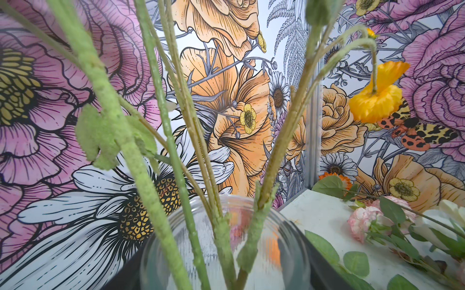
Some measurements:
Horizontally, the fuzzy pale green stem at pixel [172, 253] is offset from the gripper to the left.
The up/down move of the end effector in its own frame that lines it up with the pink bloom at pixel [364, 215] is 19.5 cm down.
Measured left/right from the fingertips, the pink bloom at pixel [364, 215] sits 28.3 cm to the right.
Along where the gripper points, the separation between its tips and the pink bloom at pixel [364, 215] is 17.2 cm.
